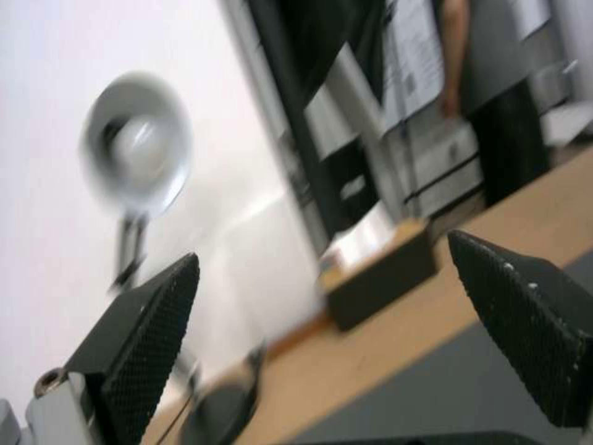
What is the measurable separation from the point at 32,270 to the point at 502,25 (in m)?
1.636

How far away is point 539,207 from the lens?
24.66 inches

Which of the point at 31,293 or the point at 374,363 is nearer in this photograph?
the point at 374,363

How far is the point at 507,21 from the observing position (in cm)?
117.9

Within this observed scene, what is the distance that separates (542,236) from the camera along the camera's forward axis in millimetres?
551

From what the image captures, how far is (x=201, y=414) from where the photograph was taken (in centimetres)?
54.5

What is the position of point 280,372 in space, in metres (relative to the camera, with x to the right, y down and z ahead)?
(-0.029, 0.216, 0.577)

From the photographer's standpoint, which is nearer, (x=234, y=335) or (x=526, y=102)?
(x=234, y=335)

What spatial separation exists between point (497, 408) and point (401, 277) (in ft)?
0.886

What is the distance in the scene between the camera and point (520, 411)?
1.076 ft

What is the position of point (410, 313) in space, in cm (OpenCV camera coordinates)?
(20.9, 12.4, 54.8)

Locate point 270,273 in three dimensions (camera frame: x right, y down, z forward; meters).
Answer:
(-0.058, 0.085, 0.675)

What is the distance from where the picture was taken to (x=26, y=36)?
603 millimetres

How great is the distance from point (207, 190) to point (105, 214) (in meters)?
0.228

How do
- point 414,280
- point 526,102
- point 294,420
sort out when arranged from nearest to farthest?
point 294,420, point 414,280, point 526,102

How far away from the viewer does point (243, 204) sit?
67.0cm

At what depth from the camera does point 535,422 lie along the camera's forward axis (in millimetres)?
312

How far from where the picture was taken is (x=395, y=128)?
2593 millimetres

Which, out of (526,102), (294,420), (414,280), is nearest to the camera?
(294,420)

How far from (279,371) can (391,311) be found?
0.232m

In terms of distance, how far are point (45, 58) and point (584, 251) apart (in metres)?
1.021

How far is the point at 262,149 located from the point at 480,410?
0.507 m

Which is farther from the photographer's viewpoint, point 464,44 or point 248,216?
point 464,44
